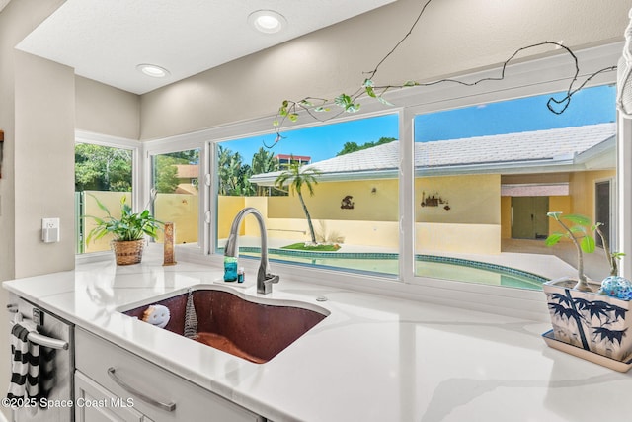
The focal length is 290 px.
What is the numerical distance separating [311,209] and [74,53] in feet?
5.29

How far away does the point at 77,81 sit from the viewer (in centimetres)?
200

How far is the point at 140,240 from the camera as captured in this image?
6.68ft

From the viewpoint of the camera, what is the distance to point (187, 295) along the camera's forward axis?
4.94 feet

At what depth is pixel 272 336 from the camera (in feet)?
4.35

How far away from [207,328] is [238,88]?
1366mm

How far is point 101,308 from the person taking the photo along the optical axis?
1168 mm

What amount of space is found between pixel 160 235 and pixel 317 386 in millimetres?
2121

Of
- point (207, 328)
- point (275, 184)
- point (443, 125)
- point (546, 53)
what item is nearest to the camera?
point (546, 53)

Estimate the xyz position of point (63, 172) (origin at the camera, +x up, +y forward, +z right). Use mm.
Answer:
(233, 1784, -1529)

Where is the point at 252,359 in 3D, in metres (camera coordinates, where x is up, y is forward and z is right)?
(-0.69, 1.37, -0.30)

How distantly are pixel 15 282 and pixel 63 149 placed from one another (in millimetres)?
780

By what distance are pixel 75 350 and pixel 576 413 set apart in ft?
5.14

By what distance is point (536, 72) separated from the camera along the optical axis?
1.08 meters

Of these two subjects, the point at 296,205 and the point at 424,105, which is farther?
the point at 296,205

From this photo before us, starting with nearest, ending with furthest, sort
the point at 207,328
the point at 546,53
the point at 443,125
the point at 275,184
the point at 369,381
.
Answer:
1. the point at 369,381
2. the point at 546,53
3. the point at 443,125
4. the point at 207,328
5. the point at 275,184

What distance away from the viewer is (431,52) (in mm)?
1196

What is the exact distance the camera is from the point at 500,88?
3.77ft

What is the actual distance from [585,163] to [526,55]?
443 mm

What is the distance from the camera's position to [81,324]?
107 centimetres

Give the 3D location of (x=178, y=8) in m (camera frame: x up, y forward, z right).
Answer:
(0.91, 1.32, -0.62)

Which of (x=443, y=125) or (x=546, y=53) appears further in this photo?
(x=443, y=125)

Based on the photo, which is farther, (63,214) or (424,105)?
(63,214)
